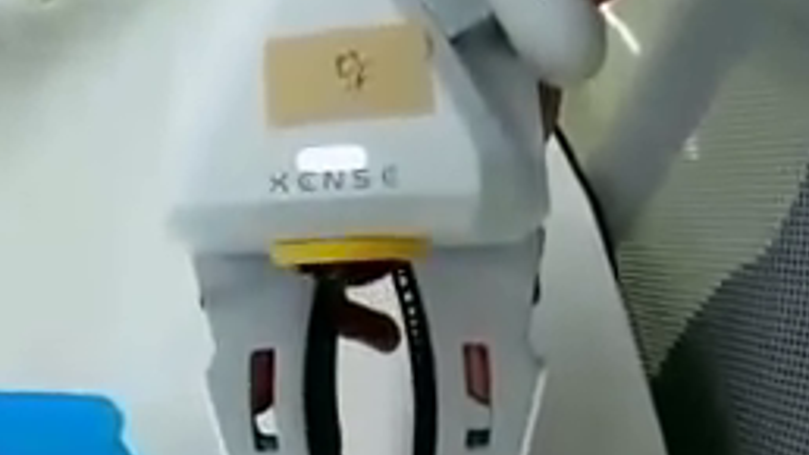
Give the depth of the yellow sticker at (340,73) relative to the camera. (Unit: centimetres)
Approx. 9.8 centimetres.
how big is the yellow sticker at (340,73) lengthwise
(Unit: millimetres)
Approx. 25 millimetres.
